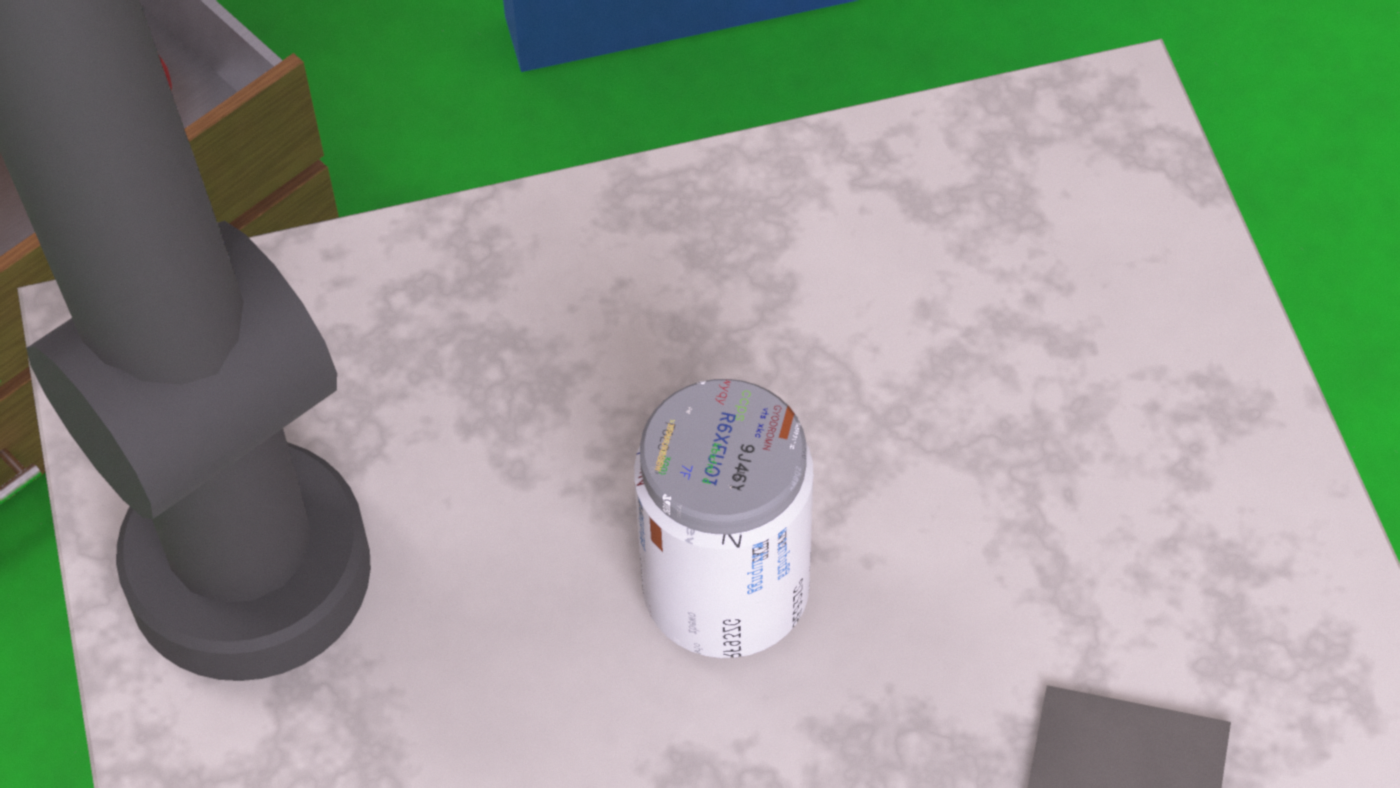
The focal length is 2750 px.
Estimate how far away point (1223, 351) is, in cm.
133.4
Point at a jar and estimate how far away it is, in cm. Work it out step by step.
Position in the image: (724, 517)
Edge pixels: (637, 518), (811, 518)
Size in pixels = 811 - 637 = 174 px
True size ≈ 7.4 cm
Depth = focal length * true size / size in pixels = 2750 * 7.4 / 174 = 117.0 cm
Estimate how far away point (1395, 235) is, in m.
2.247
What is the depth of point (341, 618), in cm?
124.6
